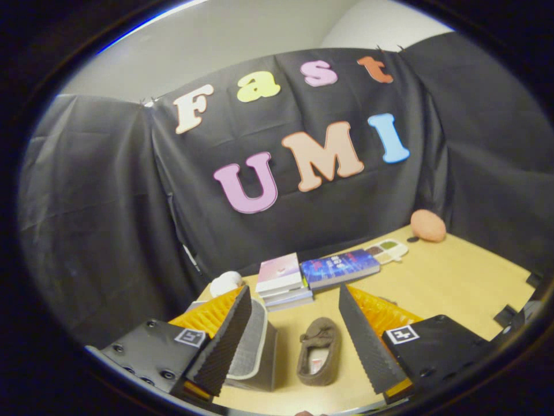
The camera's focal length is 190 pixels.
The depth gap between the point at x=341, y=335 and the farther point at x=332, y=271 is 25.5 centimeters.
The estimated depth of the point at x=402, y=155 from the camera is 86.1 centimeters.
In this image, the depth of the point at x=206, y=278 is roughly 105.2 centimeters.
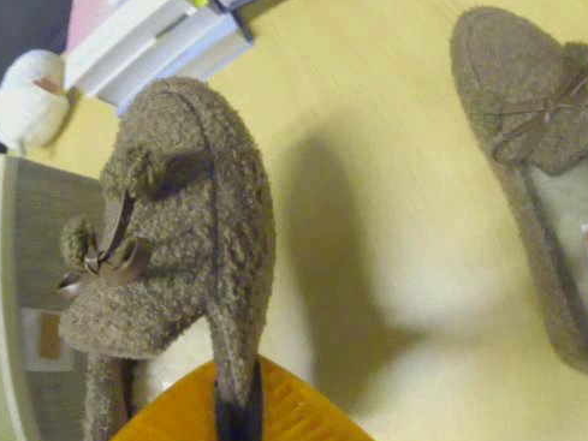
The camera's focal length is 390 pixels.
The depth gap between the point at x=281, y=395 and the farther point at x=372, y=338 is 13.3 centimeters.
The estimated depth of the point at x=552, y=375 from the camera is 18.7 centimeters.
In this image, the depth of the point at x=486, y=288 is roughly 22.1 centimeters.
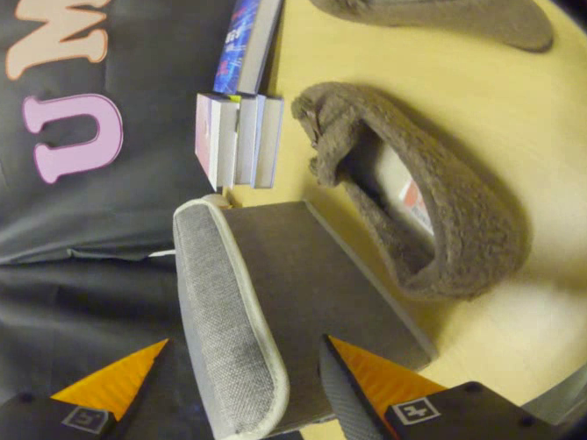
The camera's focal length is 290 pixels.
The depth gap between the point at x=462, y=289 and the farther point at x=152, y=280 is 74.5 centimeters.
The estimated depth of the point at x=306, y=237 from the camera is 29.4 centimeters.
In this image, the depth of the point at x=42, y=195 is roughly 68.3 centimeters.
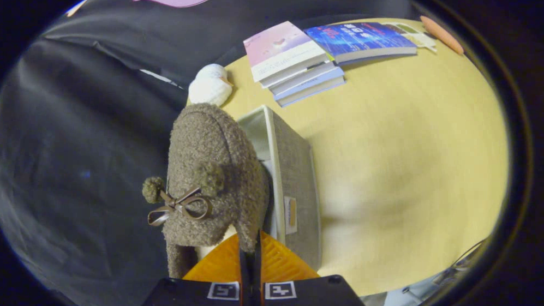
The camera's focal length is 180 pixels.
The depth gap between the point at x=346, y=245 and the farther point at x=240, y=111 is 23.1 centimeters.
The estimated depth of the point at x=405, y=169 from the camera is 24.1 centimeters.
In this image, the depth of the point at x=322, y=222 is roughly 28.2 centimeters.
